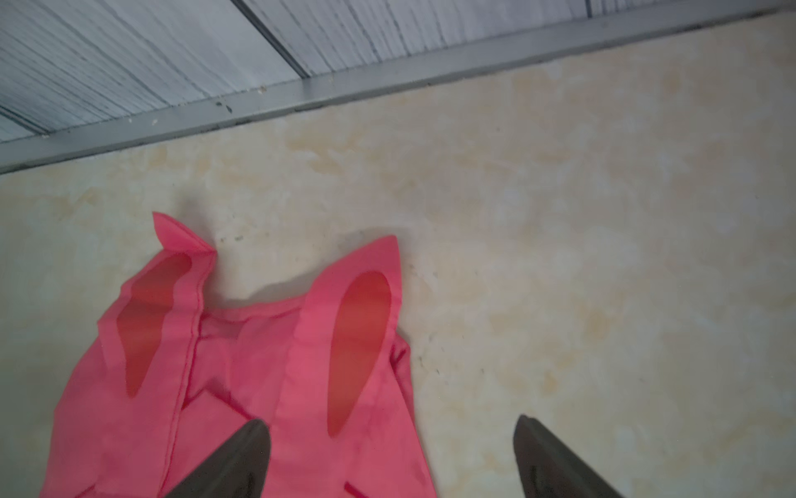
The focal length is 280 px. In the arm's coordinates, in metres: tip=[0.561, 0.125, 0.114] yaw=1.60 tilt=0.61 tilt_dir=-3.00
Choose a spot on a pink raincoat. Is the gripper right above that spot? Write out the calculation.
Pink raincoat: at (183, 370)
Where the gripper would land: (405, 364)
Gap right in the picture: about -0.146 m
Gap up in the picture: about -0.004 m
Picture right, in the arm's axes = (cos(yaw), sin(yaw)) = (cos(1.60), sin(1.60)) = (-0.029, 1.000)
Picture up, in the arm's axes = (-sin(yaw), cos(yaw)) = (-1.000, -0.029)
Move = gap right * picture right + gap up * picture up = -0.146 * (-0.029, 1.000) + (-0.004) * (-1.000, -0.029) = (0.008, -0.146) m
New position = tip + move = (0.561, 0.125) + (0.008, -0.146) = (0.569, -0.021) m
Distance to move = sqrt(0.008^2 + (-0.146)^2) = 0.146 m
Lined up (within 0.02 m)? 0.146 >= 0.02, so no
